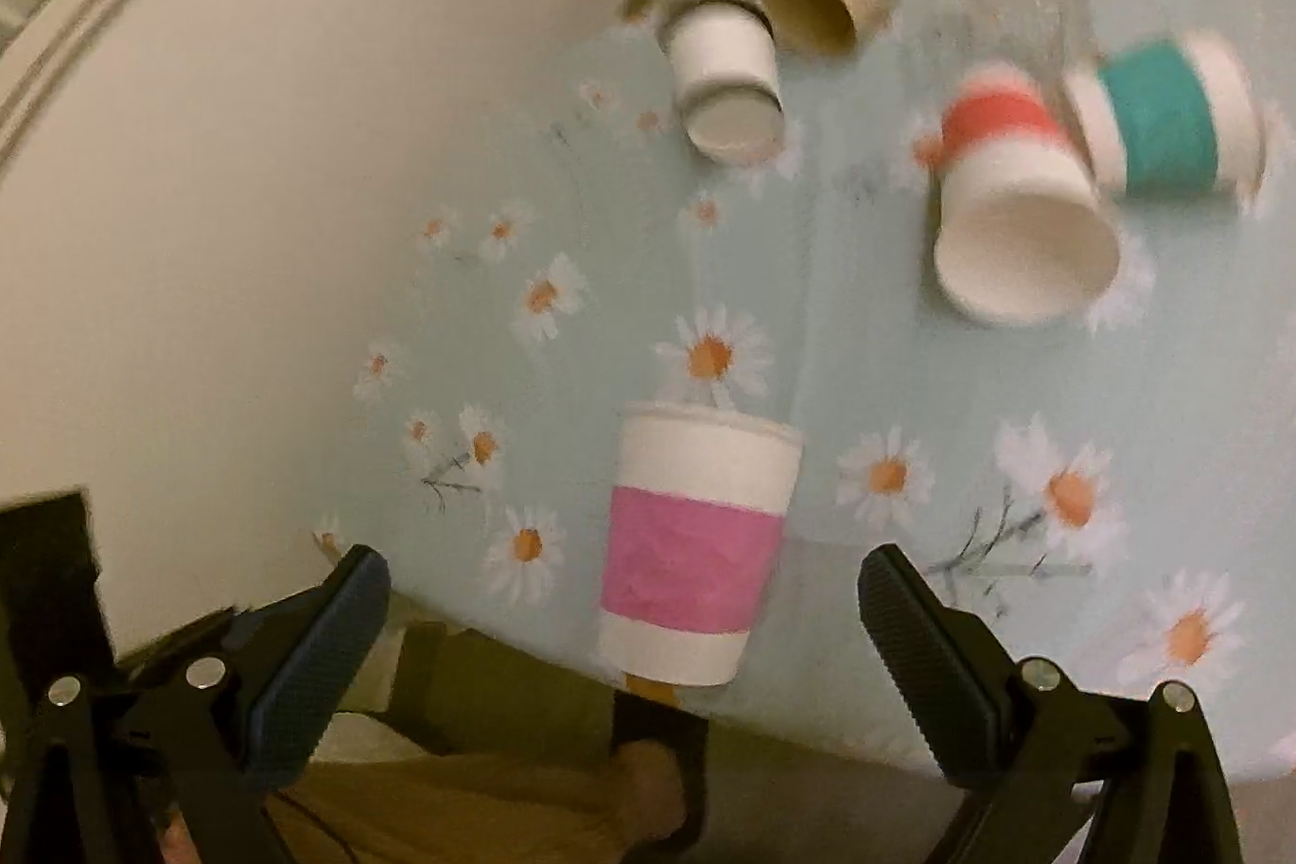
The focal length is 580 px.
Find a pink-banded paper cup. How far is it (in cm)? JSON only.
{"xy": [707, 480], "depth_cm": 18.0}
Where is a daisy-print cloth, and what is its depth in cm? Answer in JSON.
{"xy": [1095, 449], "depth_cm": 15.8}
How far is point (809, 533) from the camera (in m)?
0.216
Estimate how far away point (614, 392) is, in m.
0.300
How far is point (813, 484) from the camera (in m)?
0.222
